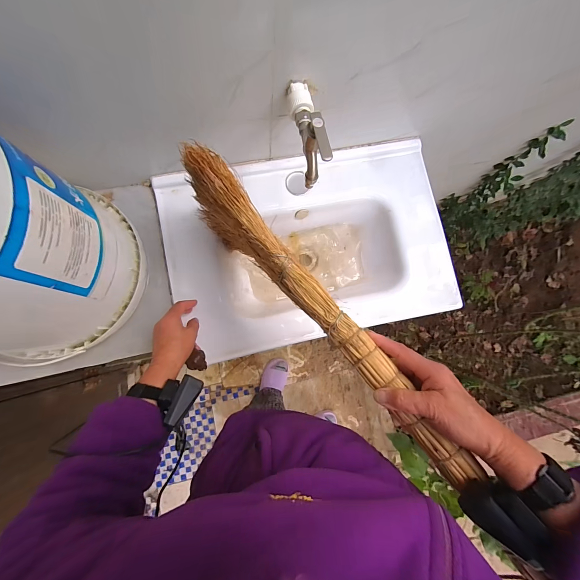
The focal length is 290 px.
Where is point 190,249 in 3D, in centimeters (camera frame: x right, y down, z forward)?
(-20.9, -8.6, 60.0)

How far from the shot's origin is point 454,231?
1366 mm

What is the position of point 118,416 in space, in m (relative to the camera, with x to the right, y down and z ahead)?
(-0.214, 0.158, 0.357)

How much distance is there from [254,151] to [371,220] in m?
0.31

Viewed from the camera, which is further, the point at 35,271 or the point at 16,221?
the point at 35,271

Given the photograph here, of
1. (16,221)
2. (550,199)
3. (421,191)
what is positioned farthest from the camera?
(550,199)

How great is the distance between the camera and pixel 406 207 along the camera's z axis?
0.65m

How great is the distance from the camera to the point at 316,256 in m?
0.72

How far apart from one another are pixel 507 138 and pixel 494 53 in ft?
0.73

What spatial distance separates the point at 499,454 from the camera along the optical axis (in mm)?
270

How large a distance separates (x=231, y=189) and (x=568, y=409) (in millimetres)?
1731

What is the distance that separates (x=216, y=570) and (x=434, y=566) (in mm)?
145

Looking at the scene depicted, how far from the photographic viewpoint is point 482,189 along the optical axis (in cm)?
103.9

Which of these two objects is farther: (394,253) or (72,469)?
(394,253)

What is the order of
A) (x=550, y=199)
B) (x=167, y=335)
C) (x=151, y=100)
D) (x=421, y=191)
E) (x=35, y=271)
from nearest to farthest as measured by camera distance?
(x=35, y=271)
(x=167, y=335)
(x=151, y=100)
(x=421, y=191)
(x=550, y=199)

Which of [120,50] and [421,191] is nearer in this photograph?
[120,50]

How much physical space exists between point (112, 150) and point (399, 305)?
2.233 feet

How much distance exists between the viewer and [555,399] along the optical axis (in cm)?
131.9

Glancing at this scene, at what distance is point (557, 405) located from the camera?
4.150 feet

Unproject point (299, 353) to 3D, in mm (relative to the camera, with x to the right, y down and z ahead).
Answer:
(44, 303, 1358)

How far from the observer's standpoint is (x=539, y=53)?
0.74 meters

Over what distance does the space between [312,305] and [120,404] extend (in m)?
0.28

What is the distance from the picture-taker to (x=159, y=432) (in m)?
0.37
